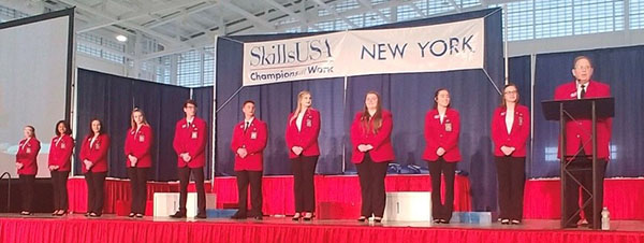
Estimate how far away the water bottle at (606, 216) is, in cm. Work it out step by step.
Opposite edges: (605, 206), (605, 230)
True span ≈ 18.3 cm
Span in the image = 230 − 206 = 24 px
Focal length ≈ 760 px
Depth = focal length × true span / span in the image = 760 × 18.3 / 24 = 579.5 cm
